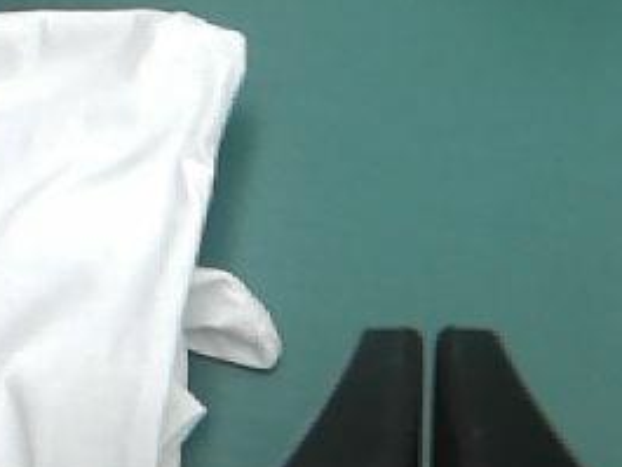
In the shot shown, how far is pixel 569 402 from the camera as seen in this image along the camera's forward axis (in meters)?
0.378

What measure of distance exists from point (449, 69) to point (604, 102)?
5.7 cm

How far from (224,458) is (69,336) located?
6.2cm

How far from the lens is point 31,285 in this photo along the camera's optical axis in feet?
1.263

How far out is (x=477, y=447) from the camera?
0.095 m

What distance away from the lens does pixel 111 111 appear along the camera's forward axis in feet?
1.314

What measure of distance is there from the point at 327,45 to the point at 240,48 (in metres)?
0.031

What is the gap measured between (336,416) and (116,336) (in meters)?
0.285

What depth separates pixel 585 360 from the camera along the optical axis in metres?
0.381

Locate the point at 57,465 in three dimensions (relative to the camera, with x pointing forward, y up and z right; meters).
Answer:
(0.370, -0.069, -0.076)

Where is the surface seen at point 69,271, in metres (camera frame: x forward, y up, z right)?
(0.385, -0.011, -0.077)

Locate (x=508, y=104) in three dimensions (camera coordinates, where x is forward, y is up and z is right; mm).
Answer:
(404, 45, 70)

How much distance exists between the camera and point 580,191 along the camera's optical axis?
0.396 meters

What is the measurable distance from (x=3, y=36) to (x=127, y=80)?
46 mm

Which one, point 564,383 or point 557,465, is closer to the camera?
point 557,465

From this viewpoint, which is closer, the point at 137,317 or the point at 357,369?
the point at 357,369

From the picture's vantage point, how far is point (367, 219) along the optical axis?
0.394m

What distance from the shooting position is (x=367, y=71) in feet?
1.338

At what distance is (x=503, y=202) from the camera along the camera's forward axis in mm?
395

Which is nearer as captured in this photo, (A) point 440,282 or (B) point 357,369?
(B) point 357,369

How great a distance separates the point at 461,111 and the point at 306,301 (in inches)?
3.38
